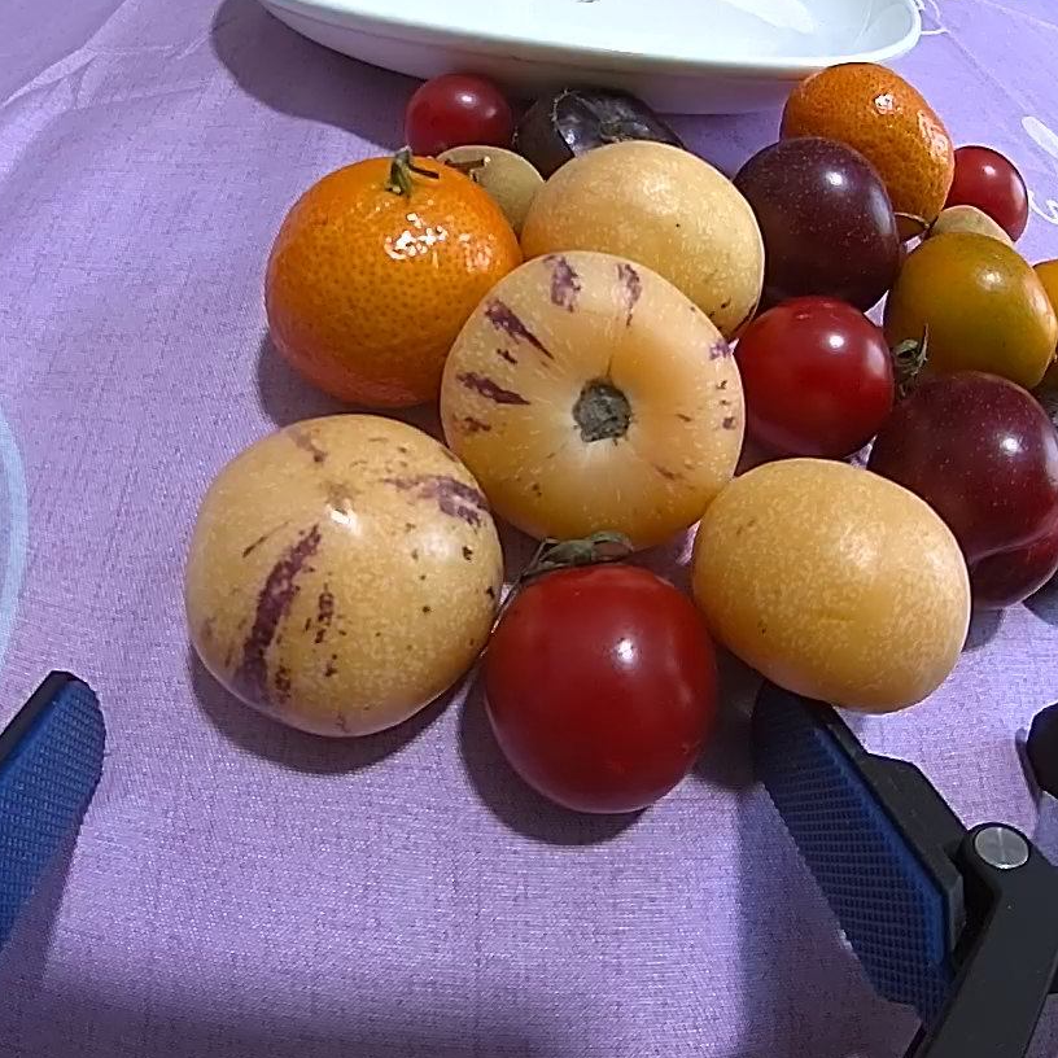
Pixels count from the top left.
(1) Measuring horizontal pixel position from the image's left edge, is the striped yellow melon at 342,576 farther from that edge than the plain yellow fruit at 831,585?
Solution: no
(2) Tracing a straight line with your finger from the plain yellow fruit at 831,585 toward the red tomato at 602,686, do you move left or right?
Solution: left
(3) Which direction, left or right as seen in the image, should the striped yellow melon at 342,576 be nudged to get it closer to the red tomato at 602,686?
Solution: right
